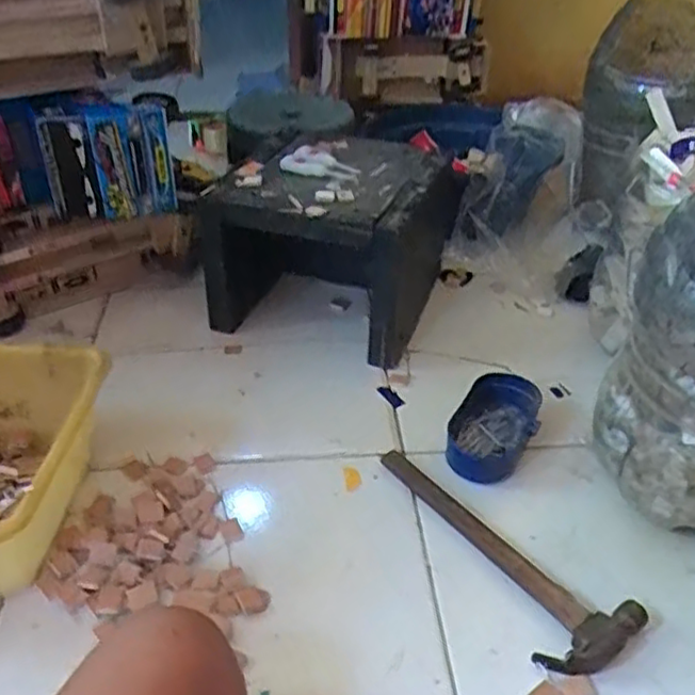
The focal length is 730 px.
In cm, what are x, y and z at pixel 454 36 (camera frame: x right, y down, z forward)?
(20.3, -59.0, 138.0)

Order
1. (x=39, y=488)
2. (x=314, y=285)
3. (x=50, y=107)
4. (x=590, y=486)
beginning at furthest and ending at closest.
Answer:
(x=314, y=285), (x=50, y=107), (x=590, y=486), (x=39, y=488)

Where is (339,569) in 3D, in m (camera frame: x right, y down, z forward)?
(-0.008, 0.214, 0.701)

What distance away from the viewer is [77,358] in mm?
768

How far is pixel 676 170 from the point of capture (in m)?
0.801

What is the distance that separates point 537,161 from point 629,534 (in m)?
0.688

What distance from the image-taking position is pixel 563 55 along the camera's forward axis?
1.718 meters

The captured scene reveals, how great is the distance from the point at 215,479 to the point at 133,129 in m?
0.428

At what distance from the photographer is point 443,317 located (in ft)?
3.422

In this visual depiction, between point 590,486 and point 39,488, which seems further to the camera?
point 590,486

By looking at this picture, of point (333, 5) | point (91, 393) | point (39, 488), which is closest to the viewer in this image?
point (39, 488)

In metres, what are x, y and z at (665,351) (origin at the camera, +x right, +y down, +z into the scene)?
(0.280, 0.003, 0.639)

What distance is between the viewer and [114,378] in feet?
2.952

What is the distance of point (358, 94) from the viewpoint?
55.52 inches

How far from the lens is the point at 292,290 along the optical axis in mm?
1006

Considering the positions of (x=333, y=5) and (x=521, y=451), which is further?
(x=333, y=5)

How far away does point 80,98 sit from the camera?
92.4 centimetres

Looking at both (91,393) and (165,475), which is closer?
(91,393)

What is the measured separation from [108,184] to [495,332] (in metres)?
0.558

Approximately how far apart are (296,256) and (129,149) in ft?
0.797

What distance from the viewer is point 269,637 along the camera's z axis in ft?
2.107

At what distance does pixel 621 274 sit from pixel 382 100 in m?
0.719

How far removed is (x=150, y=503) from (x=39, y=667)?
0.586 feet
